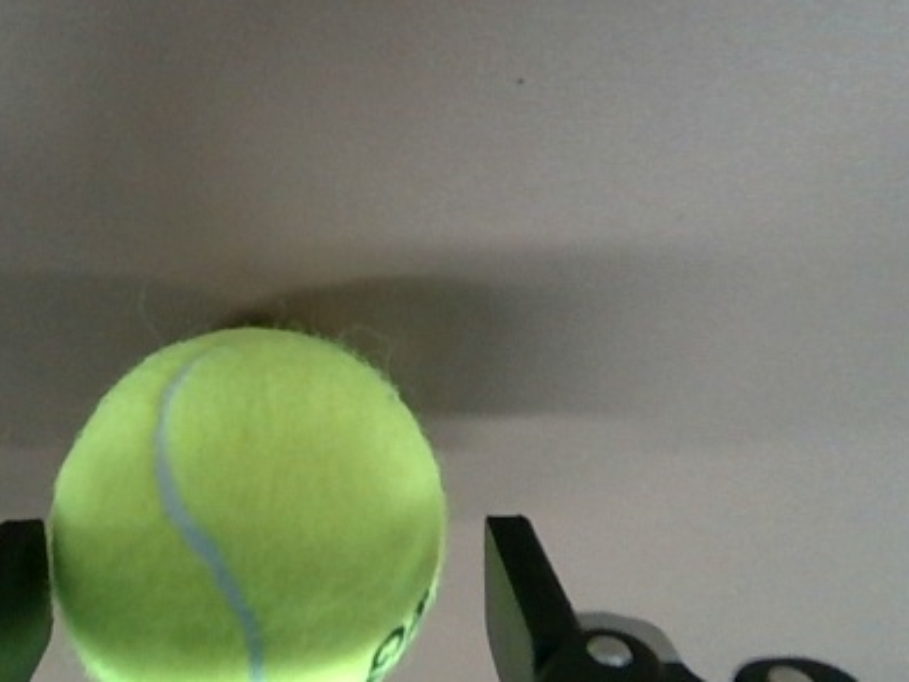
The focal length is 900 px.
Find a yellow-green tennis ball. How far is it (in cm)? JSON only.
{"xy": [251, 520], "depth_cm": 12.8}
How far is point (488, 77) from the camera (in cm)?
14.8
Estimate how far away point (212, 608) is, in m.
0.13
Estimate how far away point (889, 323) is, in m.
0.17
